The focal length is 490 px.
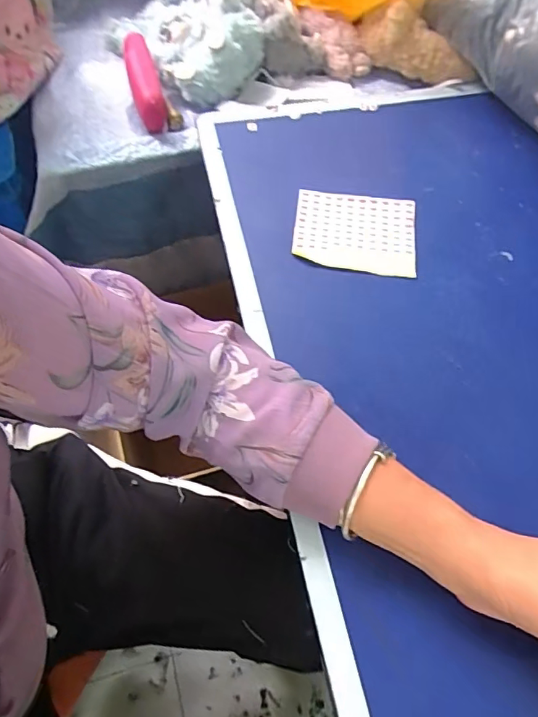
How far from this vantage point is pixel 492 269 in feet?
1.601

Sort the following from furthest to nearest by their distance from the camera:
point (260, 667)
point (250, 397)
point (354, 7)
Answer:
1. point (260, 667)
2. point (354, 7)
3. point (250, 397)

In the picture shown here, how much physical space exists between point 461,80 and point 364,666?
2.101 feet

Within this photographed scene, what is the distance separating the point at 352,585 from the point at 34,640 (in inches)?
10.16

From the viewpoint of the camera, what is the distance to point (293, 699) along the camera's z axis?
757mm

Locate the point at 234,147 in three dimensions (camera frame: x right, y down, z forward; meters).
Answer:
(-0.038, -0.236, 0.552)

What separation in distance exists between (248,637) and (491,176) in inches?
20.86

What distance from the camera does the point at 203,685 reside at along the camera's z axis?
0.761 m

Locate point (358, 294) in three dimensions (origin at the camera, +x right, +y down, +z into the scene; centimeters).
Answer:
(8.5, -6.1, 47.0)

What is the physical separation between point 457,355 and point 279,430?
20.5cm

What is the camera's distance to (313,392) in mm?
359

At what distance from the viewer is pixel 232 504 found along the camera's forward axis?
466mm

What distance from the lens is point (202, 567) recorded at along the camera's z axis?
0.416 metres

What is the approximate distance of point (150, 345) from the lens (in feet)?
1.066

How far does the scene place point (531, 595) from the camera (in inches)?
10.82

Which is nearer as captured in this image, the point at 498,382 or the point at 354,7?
the point at 498,382

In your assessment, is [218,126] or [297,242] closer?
[297,242]

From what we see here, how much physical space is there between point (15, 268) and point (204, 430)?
0.525 ft

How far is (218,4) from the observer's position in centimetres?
58.1

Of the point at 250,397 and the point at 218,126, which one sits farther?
the point at 218,126

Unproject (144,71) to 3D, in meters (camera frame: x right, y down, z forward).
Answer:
(-0.147, -0.336, 0.580)

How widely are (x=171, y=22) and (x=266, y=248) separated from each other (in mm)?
344

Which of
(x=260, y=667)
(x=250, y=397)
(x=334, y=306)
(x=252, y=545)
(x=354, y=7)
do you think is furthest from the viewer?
(x=260, y=667)
